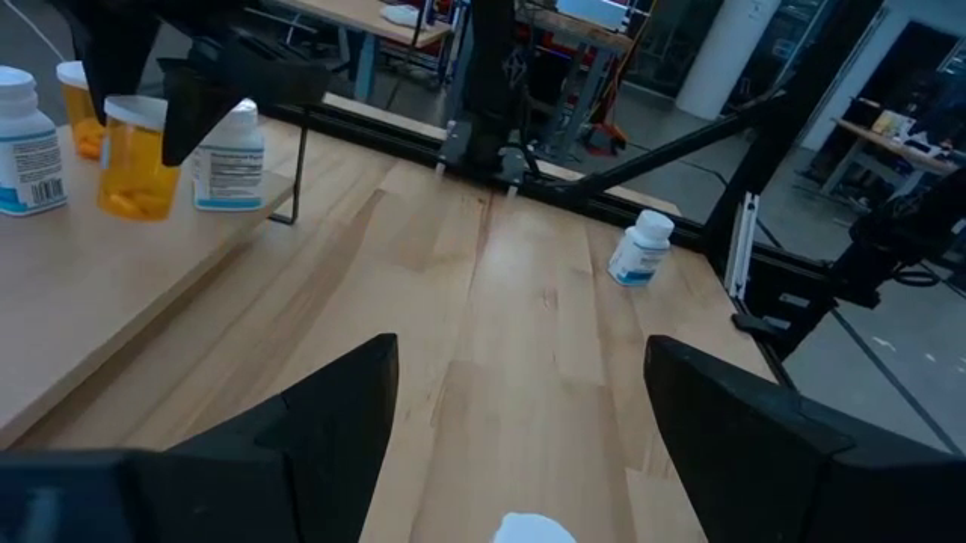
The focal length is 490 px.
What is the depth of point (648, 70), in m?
5.127
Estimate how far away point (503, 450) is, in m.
0.335
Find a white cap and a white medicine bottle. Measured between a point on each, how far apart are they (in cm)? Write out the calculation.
White cap: pixel (655, 225), depth: about 55.2 cm
White medicine bottle: pixel (230, 153), depth: about 36.4 cm
Offset in the image plane: about 38.5 cm
Depth offset = 55.2 - 36.4 = 18.8 cm
Distance = sqrt(offset in the image plane^2 + depth offset^2) = sqrt(38.5^2 + 18.8^2) = 42.8 cm
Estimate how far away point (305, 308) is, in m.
0.392
